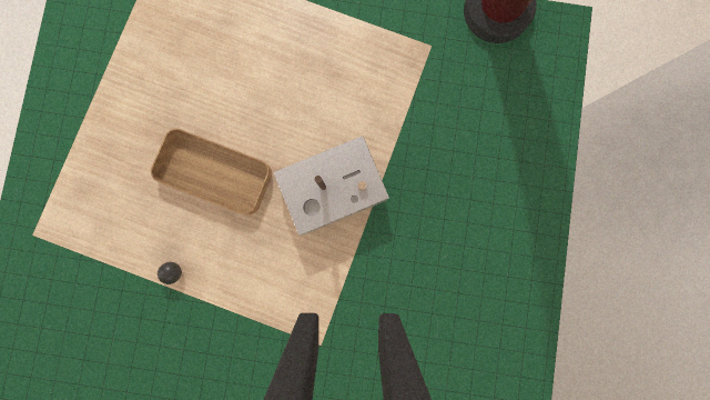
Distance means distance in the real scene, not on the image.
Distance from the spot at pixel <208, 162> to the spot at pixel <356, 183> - 20 cm
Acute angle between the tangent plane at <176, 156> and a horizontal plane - 0°
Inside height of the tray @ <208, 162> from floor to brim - 2 cm
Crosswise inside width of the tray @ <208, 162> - 7 cm
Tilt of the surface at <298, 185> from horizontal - 0°
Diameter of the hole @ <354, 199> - 1 cm
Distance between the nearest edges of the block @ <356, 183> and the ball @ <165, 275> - 15 cm
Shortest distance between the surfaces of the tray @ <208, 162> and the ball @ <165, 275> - 8 cm
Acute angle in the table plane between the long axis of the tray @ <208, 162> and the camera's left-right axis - 21°
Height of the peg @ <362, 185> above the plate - 1 cm
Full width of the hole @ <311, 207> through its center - 2 cm
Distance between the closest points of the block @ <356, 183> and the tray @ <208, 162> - 1 cm
